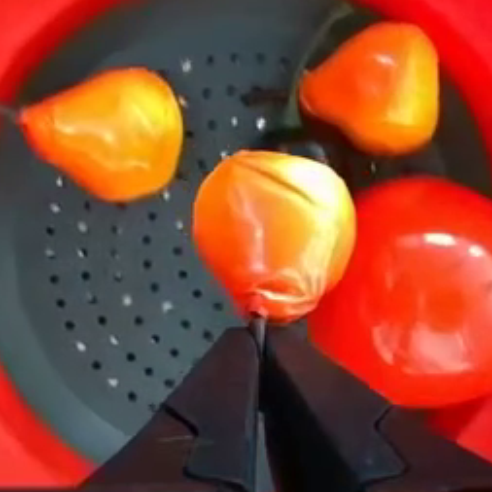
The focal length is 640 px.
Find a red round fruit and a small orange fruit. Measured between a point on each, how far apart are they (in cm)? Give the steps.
Red round fruit: at (436, 304), depth: about 13.6 cm
Small orange fruit: at (271, 230), depth: about 10.5 cm
Difference across the image: about 4.1 cm
Depth difference = 13.6 - 10.5 = 3.1 cm
Total distance = sqrt(difference across the image^2 + depth difference^2) = sqrt(4.1^2 + 3.1^2) = 5.1 cm
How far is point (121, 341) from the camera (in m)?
0.172
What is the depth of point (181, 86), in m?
0.165
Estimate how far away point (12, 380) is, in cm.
15.9
